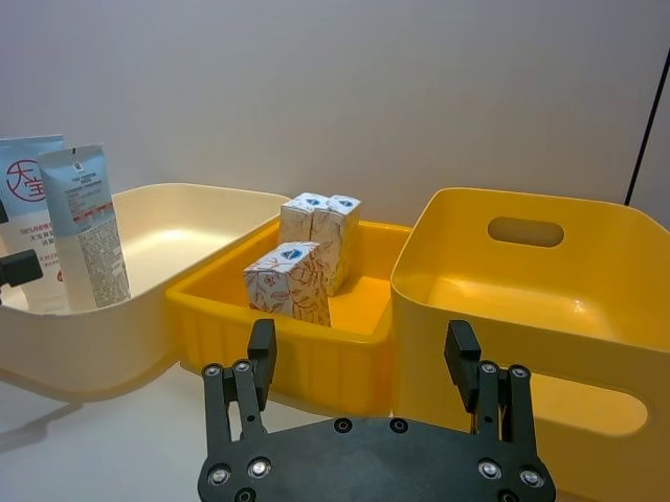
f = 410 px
### Pixel x=381, y=210 nearer to the lens than pixel x=52, y=461?
nope

### How far away from the viewer does pixel x=389, y=350 sit, in mm? Number only.
278

### Would you say pixel x=95, y=430 sits under 180 mm away from the camera?
nope

### Which one's nearer, pixel x=170, y=18 or pixel x=118, y=142?
pixel x=170, y=18

### How far is pixel x=62, y=394 from where the picture was taken, in mm? Number only.
312

### Let me check the distance from pixel x=95, y=430 to pixel x=118, y=142. Report lengths in mm. Number only.
497

